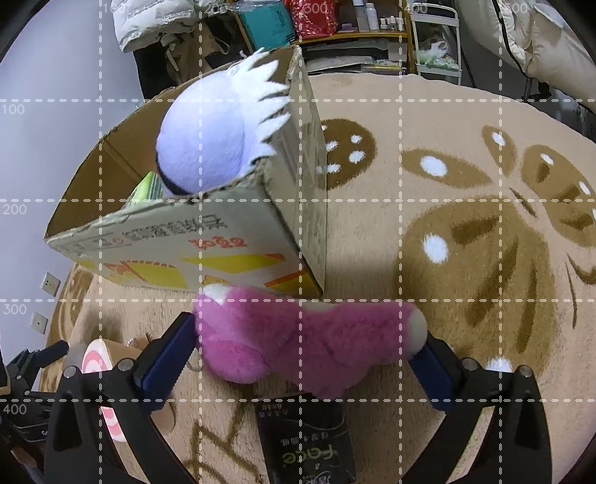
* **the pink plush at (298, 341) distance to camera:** 4 inches.
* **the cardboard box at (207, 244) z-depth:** 4 inches.
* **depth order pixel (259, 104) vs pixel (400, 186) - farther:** Pixel (400, 186).
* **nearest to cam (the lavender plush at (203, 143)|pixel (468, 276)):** The lavender plush at (203, 143).
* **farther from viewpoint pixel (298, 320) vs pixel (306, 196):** Pixel (306, 196).
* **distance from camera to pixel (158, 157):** 3 inches.
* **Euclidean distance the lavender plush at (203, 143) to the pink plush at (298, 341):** 3 inches.
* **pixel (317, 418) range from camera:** 4 inches.
